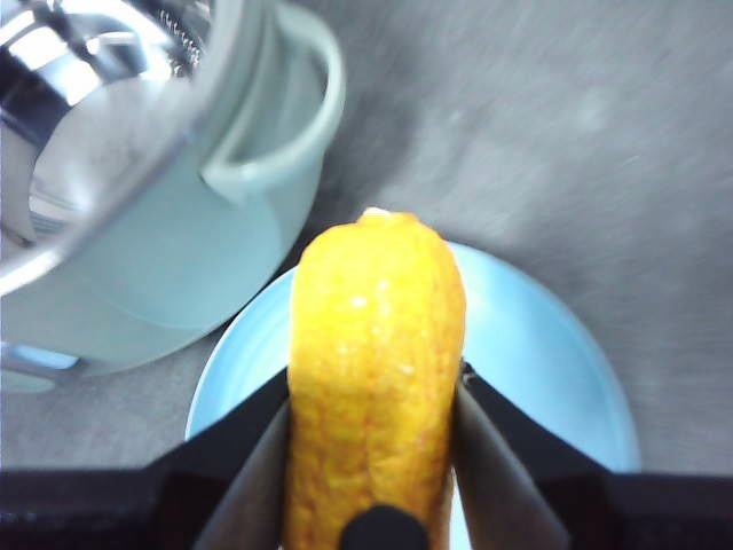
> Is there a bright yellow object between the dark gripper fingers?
Yes, a bright yellow object is between the gripper fingers.
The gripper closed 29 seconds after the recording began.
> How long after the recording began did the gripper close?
The gripper closed 29 seconds after the recording began.
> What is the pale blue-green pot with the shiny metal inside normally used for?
It is normally used for cooking food.
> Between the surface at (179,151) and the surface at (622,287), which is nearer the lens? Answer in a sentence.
Comparing how far the surface at (622,287) and the surface at (179,151) are from the camera, the nearer is the surface at (179,151).
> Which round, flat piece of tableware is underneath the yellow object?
the light-blue plate
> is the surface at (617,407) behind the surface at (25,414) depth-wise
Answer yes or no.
No.
